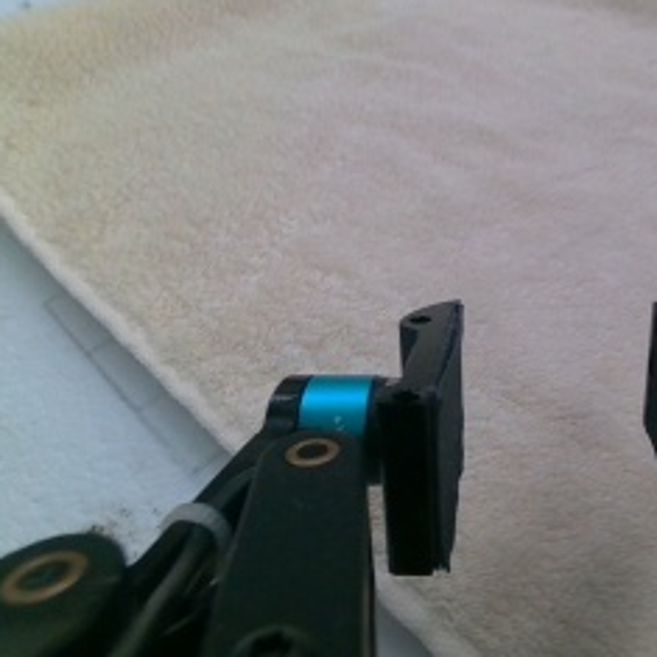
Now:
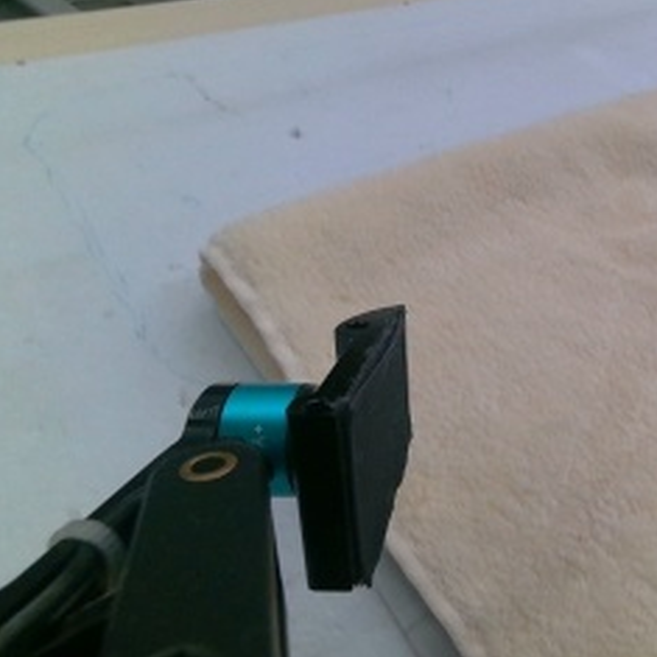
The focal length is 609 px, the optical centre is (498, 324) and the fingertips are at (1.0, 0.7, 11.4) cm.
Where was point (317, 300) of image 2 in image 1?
out of view
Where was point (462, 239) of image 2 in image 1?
[174, 48]
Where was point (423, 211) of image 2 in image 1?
[124, 27]
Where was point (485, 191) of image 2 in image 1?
[198, 8]
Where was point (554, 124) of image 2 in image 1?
out of view
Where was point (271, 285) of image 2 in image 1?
out of view
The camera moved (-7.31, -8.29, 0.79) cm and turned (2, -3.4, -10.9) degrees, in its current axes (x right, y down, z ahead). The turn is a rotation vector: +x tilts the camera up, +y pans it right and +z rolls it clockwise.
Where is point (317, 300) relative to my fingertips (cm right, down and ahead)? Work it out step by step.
Same point in image 1: out of view, so can't triangulate
Depth by eye ≈ 19.3 cm
Right of the camera = (x − centre x) × depth / focal length = (317 − 498) × 19.3 / 609 = -5.7 cm
Down from the camera = (y − centre y) × depth / focal length = (300 − 324) × 19.3 / 609 = -0.8 cm
From the fingertips = (right, down, depth) − fingertips = (-5.7, -0.8, 19.3) − (1.0, 0.7, 11.4) = (-6.7, -1.5, 7.9) cm
Between the fingers? no
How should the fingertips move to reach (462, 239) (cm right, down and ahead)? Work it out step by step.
Same point in image 1: (174, 48)
Lens distortion: small
Corrected for the turn = (174, 48) rotated by (-2, 3.4, 10.9) degrees = (276, 30)
Disparity in y = 30 − 239 = -209 px
Pixels from centre = 30 − 324 = -294 px
Depth = (focal length × move down − pixels from centre × move ahead) / disparity = (609 × (-8.29) − (-294) × 0.79) / (-209) = (-5048.61 − (-232.26)) / (-209) = -4816.35 / (-209) = 23.0 cm
Right of the camera = (x − centre x) × depth / focal length = (462 − 498) × 23.0 / 609 = -1.4 cm
Down from the camera = (y − centre y) × depth / focal length = (239 − 324) × 23.0 / 609 = -3.2 cm
From the fingertips = (right, down, depth) − fingertips = (-1.4, -3.2, 23.0) − (1.0, 0.7, 11.4) = (-2.4, -3.9, 11.6) cm
Between the fingers? no
